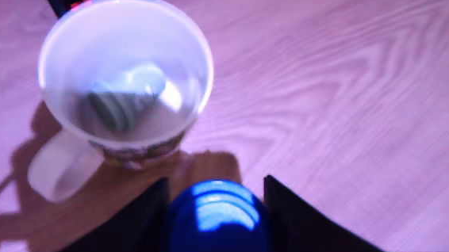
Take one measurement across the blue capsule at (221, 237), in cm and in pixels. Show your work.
True size ≈ 3.2 cm
Opposite edges: (160, 237), (270, 237)
Apparent size = 270 - 160 = 110 px
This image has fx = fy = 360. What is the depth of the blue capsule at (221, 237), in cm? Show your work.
Depth = focal length × true size / apparent size = 360 × 3.2 / 110 = 10.5 cm
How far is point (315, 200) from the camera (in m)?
0.239
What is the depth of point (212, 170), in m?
0.238
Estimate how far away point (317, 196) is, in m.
0.240
